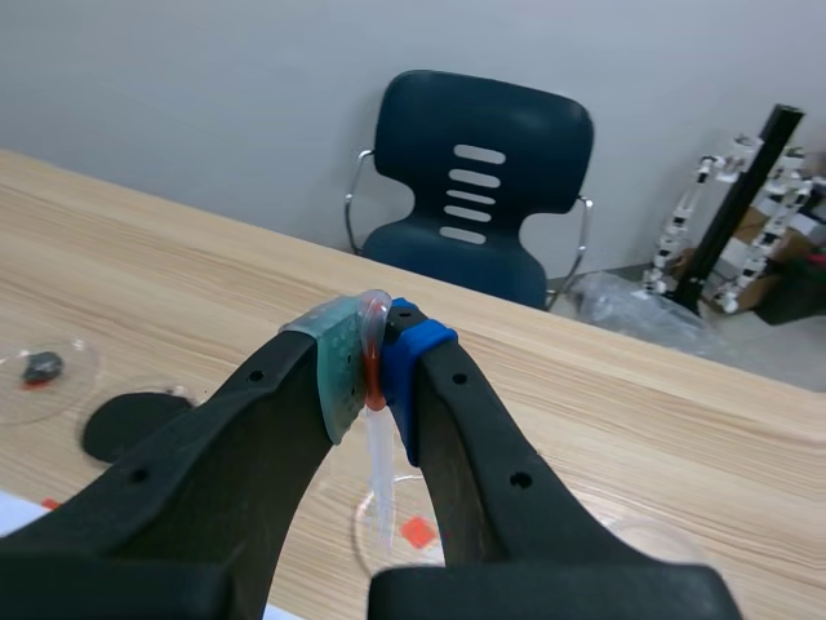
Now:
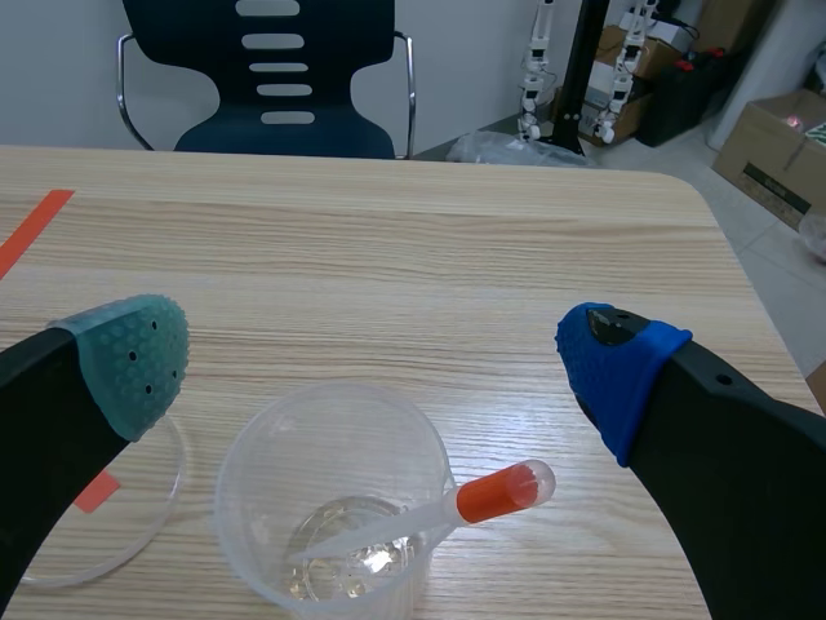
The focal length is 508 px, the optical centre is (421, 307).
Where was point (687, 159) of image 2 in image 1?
[805, 345]
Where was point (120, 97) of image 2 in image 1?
[349, 196]
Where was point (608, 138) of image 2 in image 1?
[729, 309]
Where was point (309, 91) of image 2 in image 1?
[488, 219]
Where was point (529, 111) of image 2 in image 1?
[658, 267]
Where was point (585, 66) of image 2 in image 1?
[721, 240]
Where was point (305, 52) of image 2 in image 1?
[497, 191]
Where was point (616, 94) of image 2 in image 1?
[745, 271]
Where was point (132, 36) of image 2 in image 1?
[372, 153]
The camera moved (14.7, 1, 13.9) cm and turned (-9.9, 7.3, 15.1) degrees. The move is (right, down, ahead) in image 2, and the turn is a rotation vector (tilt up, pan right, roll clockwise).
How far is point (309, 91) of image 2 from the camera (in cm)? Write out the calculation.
Match in image 1: (488, 219)
Lens distortion: small
Without the rotation = (488, 219) rotated by (9.9, -7.3, -15.1) degrees = (387, 120)
Disparity in x = 387 - 309 = 78 px
Pixels from centre = 387 - 421 = -34 px
Depth = (focal length * move right - pixels from centre * move ahead) / disparity = (508 * 14.7 - (-34) * 13.9) / 78 = (7467.6 - (-472.6)) / 78 = 7940.2 / 78 = 101.8 cm
